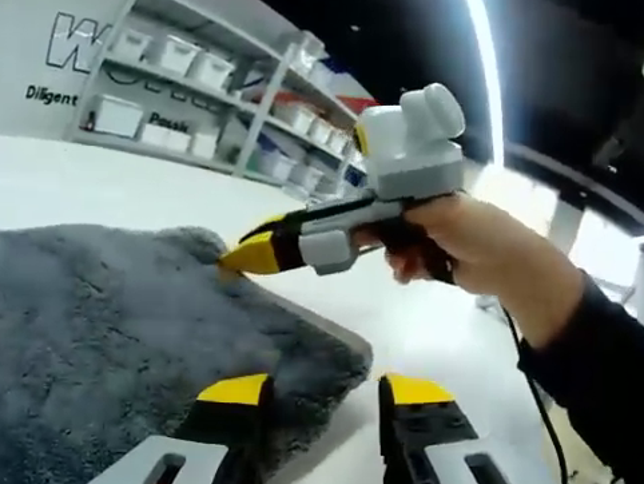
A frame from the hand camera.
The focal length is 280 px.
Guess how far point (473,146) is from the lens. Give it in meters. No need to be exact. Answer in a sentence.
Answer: In this image, the depth of point (473,146) is roughly 4.80 meters.
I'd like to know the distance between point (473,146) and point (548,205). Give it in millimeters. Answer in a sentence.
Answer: Taking depth into account, point (473,146) and point (548,205) are 1897 millimeters apart.
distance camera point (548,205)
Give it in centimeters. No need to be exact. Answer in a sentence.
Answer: Along the camera's viewing axis, point (548,205) is 408 centimeters out.
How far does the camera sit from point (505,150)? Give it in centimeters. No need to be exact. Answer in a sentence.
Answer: In camera coordinates, point (505,150) has a depth of 424 centimeters.
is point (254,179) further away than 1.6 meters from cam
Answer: Yes
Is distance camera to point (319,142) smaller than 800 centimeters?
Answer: Yes
